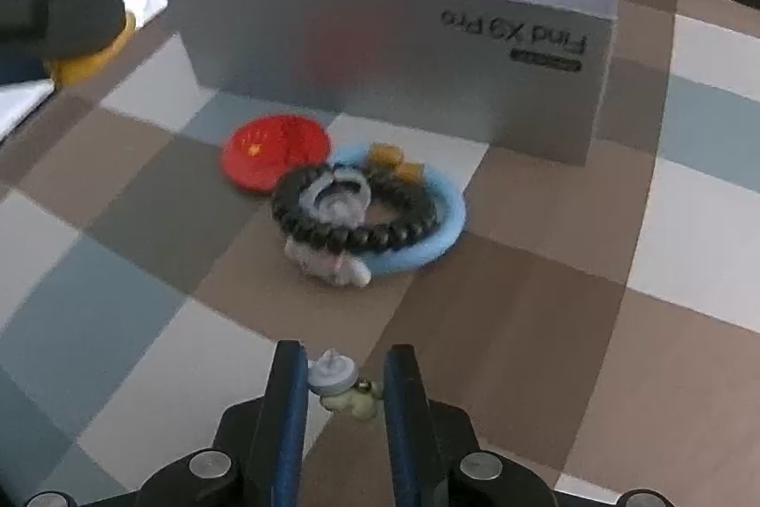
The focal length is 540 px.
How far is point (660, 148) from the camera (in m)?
0.183
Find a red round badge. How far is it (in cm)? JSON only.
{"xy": [261, 150], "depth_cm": 20.4}
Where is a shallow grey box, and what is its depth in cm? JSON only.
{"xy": [466, 19], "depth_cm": 16.0}
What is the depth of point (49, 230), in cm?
20.2
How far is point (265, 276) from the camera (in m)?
0.174
